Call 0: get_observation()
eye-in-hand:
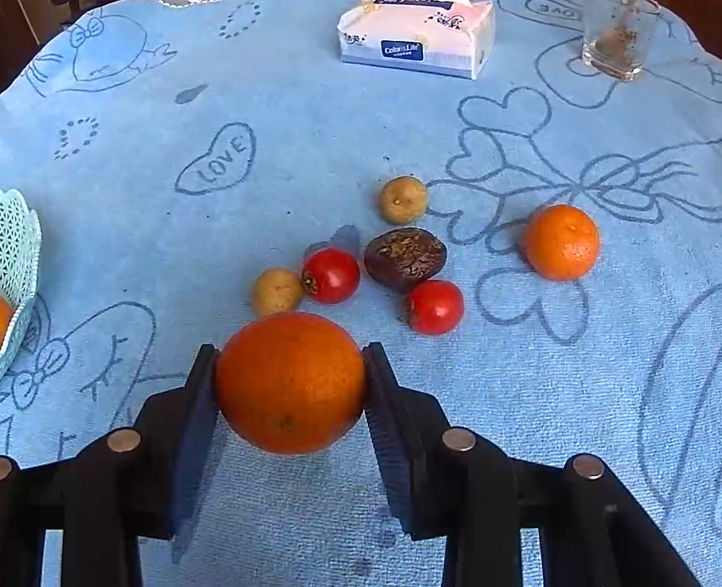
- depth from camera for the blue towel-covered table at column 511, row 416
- about 18.3 centimetres
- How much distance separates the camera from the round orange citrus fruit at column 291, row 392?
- about 10.3 centimetres
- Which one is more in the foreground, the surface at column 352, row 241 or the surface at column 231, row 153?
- the surface at column 352, row 241
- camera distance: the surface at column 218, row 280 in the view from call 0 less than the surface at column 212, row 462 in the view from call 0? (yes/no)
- no
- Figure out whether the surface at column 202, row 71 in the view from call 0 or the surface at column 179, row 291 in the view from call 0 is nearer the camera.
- the surface at column 179, row 291 in the view from call 0
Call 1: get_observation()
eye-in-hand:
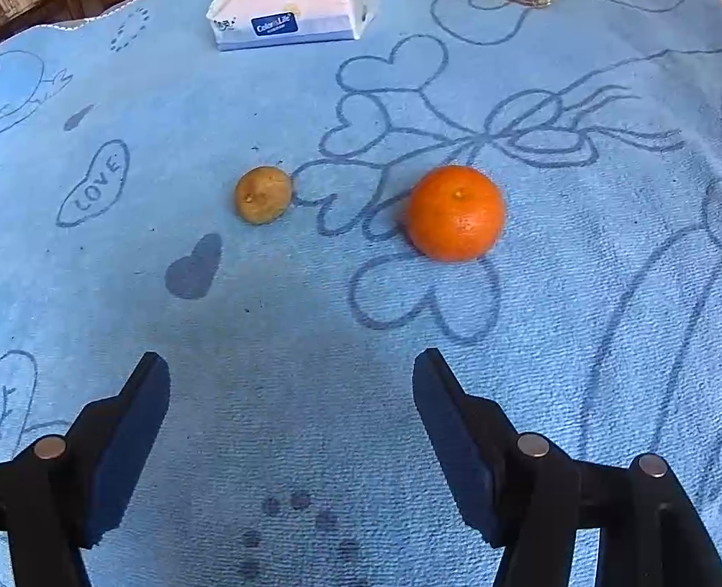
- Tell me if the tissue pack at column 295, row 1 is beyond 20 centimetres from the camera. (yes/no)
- yes
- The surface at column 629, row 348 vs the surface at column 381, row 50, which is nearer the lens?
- the surface at column 629, row 348
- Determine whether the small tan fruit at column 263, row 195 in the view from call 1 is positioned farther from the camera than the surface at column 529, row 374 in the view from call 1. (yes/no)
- yes
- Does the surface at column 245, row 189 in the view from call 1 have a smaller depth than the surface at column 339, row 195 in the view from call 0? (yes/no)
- yes
